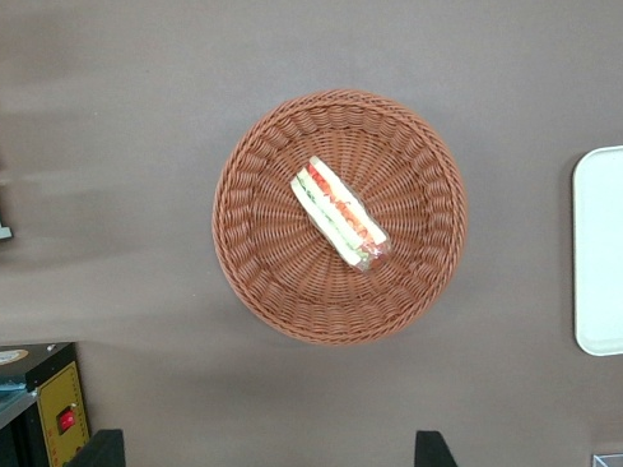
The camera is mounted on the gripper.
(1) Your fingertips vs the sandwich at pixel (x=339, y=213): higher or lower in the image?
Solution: lower
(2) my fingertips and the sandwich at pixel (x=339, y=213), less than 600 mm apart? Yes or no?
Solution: yes
